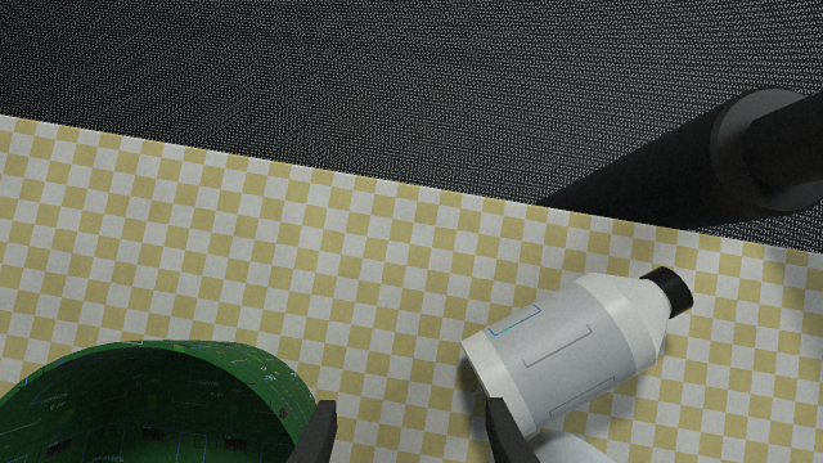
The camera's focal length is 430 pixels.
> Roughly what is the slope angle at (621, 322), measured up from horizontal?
13 degrees
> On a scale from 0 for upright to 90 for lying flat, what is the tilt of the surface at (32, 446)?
9 degrees
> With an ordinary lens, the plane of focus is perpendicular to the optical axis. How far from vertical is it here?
85 degrees
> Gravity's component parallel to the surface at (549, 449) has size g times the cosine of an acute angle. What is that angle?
5 degrees
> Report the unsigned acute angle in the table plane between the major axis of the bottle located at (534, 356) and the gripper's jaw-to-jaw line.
27 degrees
